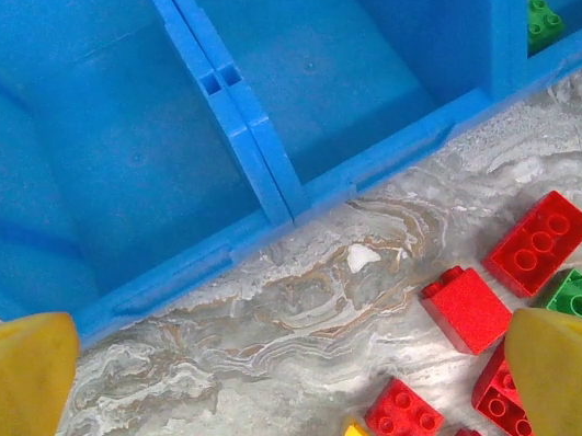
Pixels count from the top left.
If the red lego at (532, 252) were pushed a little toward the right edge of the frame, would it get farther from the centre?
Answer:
yes
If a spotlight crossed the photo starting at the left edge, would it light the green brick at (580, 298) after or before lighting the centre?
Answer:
after
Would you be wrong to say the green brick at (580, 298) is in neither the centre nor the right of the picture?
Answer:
yes
